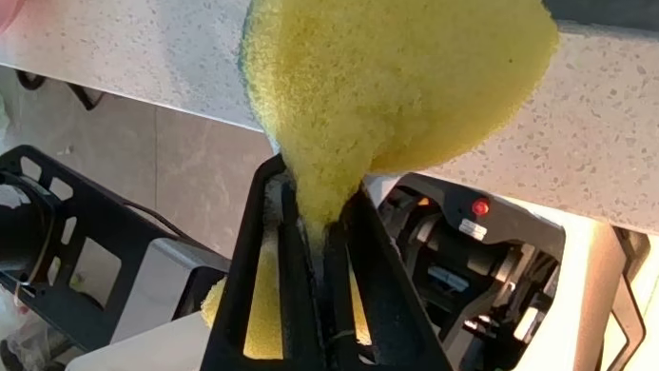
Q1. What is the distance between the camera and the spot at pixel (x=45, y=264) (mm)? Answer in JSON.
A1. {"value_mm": 586}

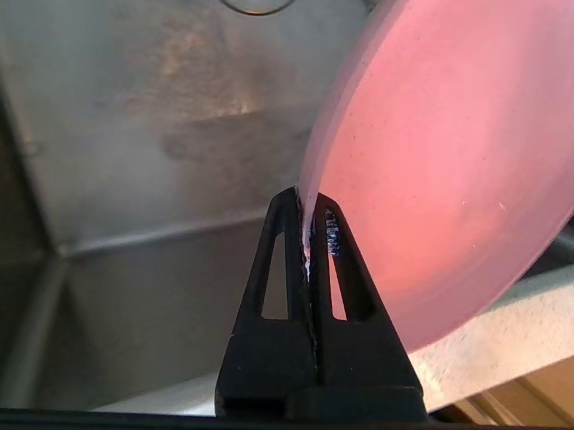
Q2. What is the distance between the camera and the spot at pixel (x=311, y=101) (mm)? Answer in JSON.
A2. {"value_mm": 371}

